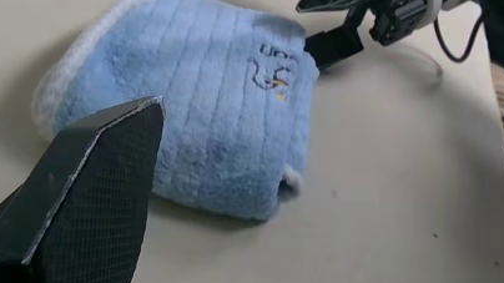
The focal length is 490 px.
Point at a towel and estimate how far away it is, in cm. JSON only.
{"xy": [231, 69], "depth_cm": 26.8}
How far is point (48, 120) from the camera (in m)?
0.20
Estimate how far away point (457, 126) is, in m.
0.38
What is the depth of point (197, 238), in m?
0.20
